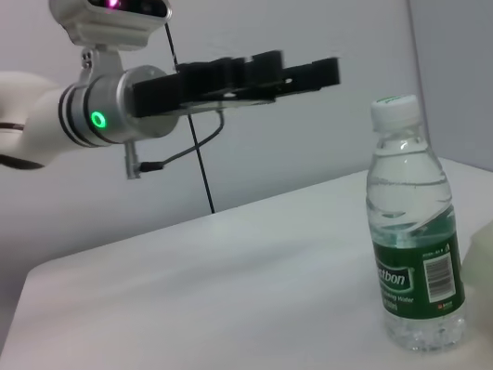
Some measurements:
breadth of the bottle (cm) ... 5.9
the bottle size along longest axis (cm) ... 17.7
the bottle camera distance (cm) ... 37.1
